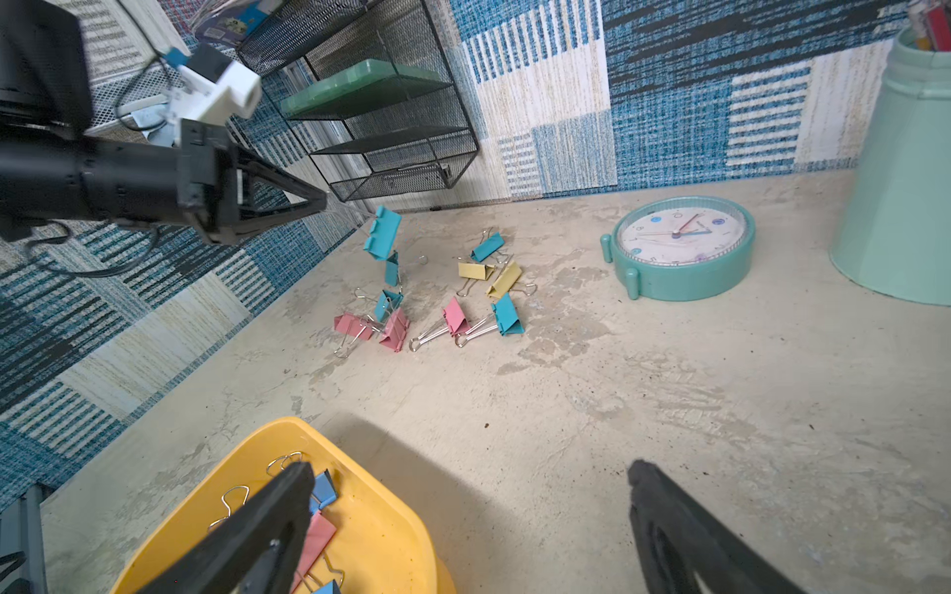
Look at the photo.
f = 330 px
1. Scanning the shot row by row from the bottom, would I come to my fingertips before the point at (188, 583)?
no
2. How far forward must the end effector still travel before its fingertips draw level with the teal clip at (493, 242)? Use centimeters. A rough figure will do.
approx. 44 centimeters
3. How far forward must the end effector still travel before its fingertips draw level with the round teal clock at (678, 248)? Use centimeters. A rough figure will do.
approx. 26 centimeters
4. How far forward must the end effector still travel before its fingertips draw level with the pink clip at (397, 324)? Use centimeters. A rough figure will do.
approx. 31 centimeters
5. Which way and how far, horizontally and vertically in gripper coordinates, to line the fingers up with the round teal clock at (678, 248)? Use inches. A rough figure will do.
8 inches to the right; 1 inch down
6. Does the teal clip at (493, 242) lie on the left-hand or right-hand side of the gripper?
right
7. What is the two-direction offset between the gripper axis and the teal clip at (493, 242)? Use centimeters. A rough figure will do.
3 centimeters to the right and 8 centimeters down
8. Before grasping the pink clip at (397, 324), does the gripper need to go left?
yes
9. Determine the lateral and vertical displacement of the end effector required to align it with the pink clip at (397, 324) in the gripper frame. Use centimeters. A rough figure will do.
10 centimeters to the left and 14 centimeters down
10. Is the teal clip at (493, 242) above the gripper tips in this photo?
yes
